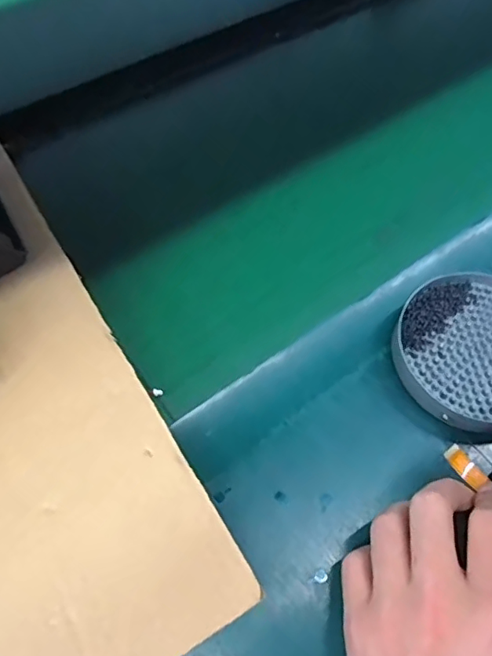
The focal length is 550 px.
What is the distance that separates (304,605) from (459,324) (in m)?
0.213

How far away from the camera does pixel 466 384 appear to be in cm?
36.0

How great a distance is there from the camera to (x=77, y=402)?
0.309 meters

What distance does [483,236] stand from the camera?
0.427 metres

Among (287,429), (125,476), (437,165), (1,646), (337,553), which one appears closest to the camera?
(1,646)

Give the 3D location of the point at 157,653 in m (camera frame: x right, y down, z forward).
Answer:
(-0.039, 0.142, 0.237)

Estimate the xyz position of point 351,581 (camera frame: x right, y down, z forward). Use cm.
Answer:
(5.5, 13.2, 27.9)

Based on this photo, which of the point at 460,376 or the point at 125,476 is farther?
the point at 460,376

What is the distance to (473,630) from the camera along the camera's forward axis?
0.741 feet

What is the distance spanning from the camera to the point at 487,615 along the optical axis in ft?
0.745

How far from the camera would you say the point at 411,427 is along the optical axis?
0.355 metres

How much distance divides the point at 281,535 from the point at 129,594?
3.94 inches

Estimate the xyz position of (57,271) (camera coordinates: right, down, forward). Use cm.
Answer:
(-11.8, -3.5, 36.1)

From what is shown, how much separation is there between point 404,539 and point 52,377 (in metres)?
0.209

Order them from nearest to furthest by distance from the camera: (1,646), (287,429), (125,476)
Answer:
(1,646) < (125,476) < (287,429)

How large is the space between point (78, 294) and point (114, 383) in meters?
0.068

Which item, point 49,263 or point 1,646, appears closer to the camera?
point 1,646

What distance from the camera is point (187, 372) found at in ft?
1.303

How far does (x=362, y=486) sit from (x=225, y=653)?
12.2 centimetres

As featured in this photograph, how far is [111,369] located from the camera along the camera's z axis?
1.057 ft

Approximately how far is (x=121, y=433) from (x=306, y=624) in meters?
0.146

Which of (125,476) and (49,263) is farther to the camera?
(49,263)

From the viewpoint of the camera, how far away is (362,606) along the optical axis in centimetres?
26.5
